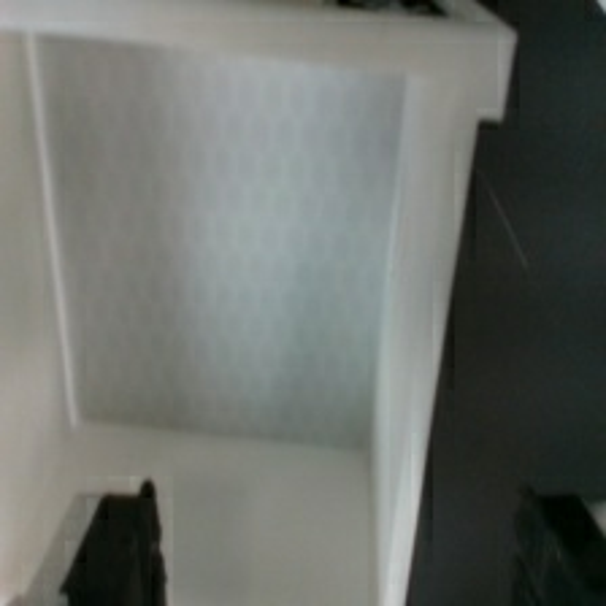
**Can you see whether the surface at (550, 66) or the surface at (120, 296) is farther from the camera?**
the surface at (120, 296)

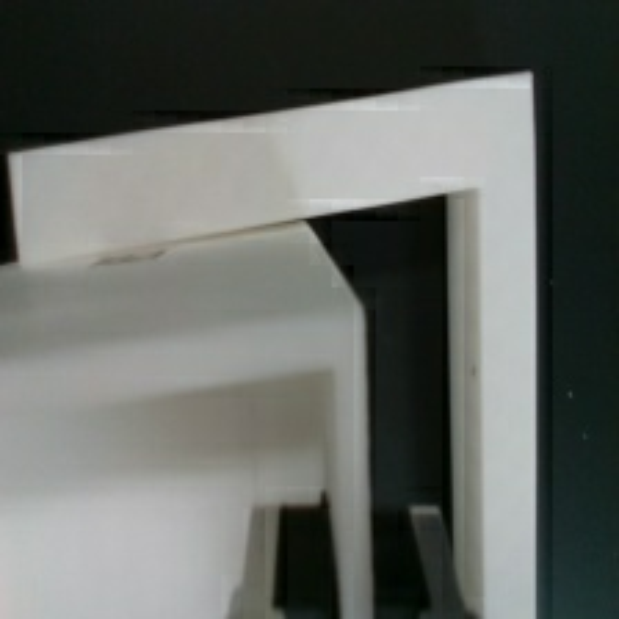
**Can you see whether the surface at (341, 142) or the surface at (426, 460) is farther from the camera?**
the surface at (426, 460)

